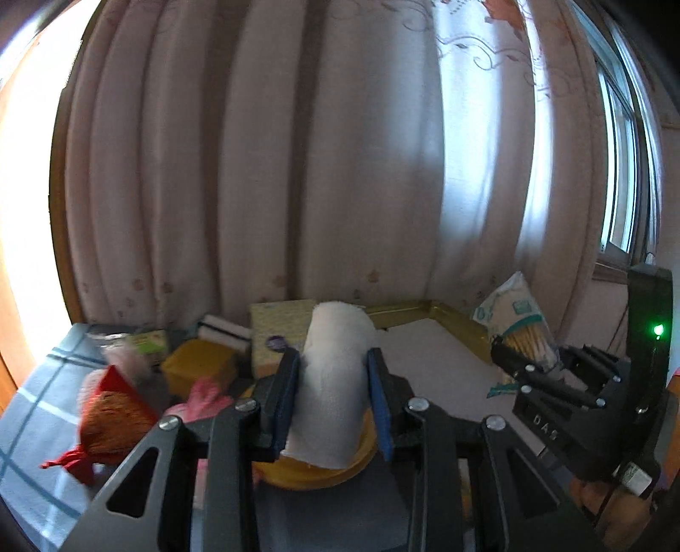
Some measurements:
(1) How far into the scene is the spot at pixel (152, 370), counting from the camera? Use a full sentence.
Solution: The camera sees the spot at pixel (152, 370) at a depth of 238 mm.
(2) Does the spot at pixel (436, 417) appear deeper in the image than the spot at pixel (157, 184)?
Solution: Nope.
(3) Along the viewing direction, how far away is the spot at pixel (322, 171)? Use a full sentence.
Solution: The camera is separated from the spot at pixel (322, 171) by 290 mm.
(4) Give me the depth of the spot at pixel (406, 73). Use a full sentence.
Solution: Along the camera's viewing axis, the spot at pixel (406, 73) is 233 mm out.
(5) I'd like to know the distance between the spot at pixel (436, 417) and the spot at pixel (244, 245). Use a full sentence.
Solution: The spot at pixel (244, 245) lies at a distance from the spot at pixel (436, 417) of about 292 mm.
